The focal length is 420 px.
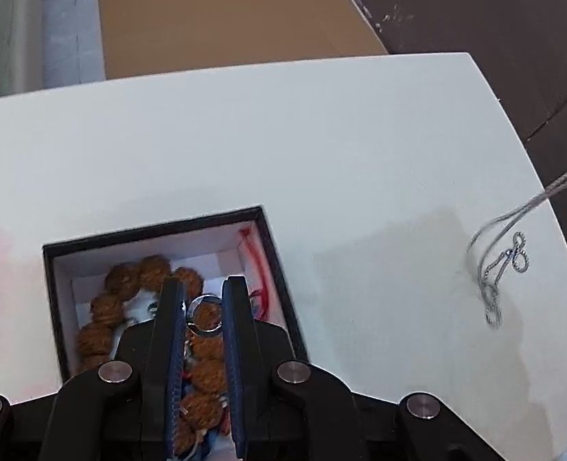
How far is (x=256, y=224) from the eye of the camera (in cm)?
19.8

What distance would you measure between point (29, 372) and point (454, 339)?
0.261 m

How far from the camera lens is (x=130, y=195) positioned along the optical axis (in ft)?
0.798

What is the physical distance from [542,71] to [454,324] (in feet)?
1.911

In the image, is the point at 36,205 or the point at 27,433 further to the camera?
the point at 36,205

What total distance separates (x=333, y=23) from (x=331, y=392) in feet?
3.517

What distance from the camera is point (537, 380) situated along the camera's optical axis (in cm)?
26.7

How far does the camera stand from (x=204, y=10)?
2.973ft

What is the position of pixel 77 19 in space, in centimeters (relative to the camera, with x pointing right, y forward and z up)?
(-47.1, 81.3, 49.3)

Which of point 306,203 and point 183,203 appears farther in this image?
point 306,203

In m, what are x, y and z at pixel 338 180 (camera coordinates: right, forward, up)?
(0.038, 0.285, 0.033)

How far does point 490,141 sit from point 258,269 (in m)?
0.251

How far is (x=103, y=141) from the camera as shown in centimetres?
25.1

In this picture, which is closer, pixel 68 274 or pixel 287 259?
pixel 68 274

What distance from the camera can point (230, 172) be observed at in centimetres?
26.6

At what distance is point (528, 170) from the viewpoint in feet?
1.099

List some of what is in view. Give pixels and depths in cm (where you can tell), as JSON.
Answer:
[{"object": "white table", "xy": [211, 150], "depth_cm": 26.8}, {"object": "brown bead bracelet", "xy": [128, 288]}, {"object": "small metal ring", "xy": [206, 314]}, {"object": "black jewelry box", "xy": [265, 245], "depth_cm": 19.6}]

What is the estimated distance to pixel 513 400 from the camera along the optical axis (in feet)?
0.844
